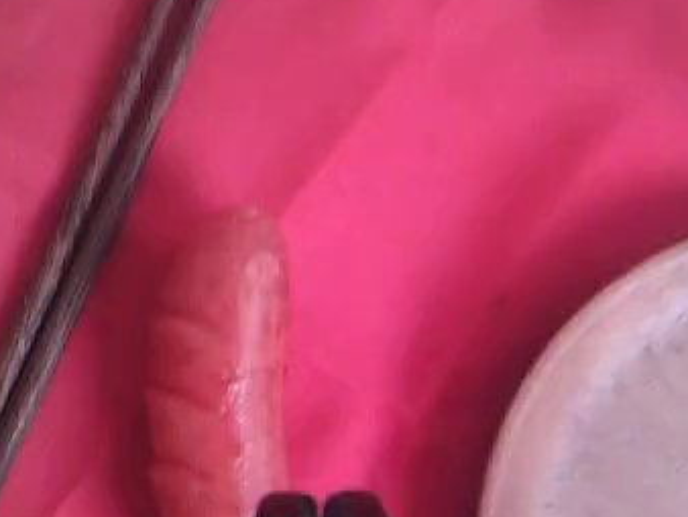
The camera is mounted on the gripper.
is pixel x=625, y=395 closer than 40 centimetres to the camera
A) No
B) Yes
B)

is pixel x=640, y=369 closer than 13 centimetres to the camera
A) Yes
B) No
B)

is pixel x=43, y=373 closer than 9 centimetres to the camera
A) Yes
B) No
B)

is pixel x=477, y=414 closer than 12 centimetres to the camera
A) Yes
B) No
B)

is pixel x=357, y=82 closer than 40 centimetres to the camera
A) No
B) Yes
B)

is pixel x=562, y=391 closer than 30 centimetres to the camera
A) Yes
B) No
A)

